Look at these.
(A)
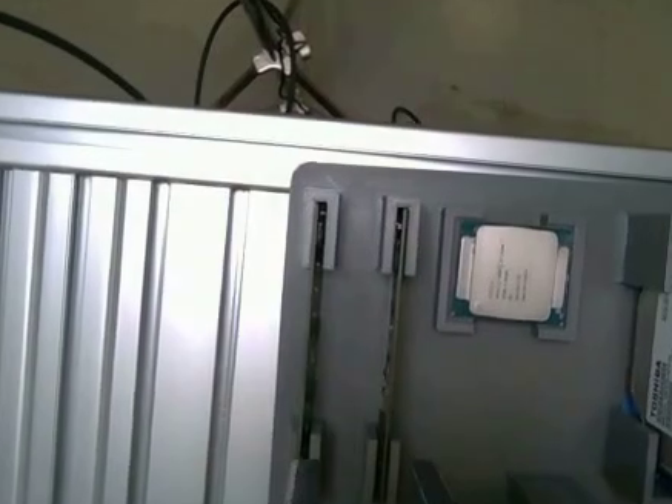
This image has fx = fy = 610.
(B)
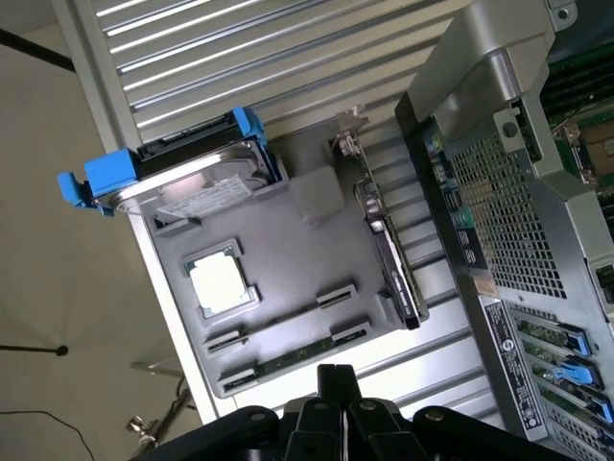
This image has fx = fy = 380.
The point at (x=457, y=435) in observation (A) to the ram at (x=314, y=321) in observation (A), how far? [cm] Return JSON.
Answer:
{"value_cm": 8.9}
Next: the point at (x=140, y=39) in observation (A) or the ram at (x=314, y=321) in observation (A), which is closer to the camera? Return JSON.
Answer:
{"value": "ram at (x=314, y=321) in observation (A)"}
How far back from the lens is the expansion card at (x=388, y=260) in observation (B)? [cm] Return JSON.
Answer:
{"value_cm": 28.5}
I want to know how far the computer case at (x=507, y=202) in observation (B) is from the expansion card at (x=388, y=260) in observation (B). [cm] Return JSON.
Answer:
{"value_cm": 9.1}
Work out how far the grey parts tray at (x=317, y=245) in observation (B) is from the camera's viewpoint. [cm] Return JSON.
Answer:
{"value_cm": 36.1}
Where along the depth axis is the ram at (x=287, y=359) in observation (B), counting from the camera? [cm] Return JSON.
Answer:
{"value_cm": 34.9}
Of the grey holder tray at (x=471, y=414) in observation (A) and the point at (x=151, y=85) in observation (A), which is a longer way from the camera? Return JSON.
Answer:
{"value": "point at (x=151, y=85) in observation (A)"}
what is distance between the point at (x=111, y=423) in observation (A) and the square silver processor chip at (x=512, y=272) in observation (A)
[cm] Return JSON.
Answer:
{"value_cm": 20.9}
